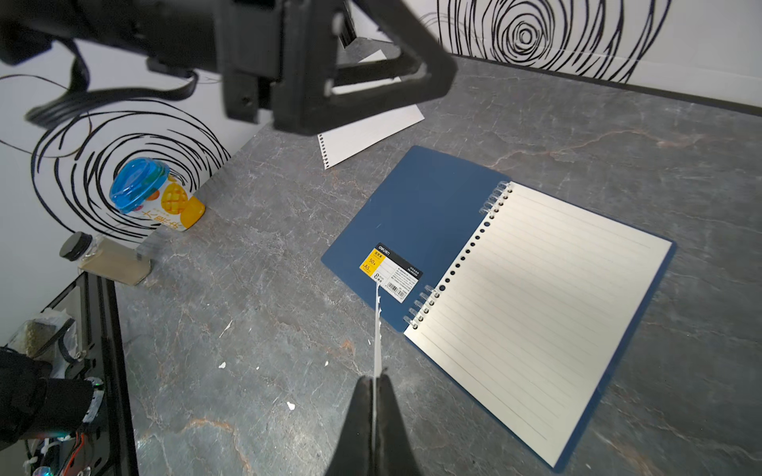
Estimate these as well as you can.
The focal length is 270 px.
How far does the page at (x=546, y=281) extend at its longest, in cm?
I'd say 20.4 cm.
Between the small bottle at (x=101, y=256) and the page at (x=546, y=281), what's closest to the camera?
Going with the page.
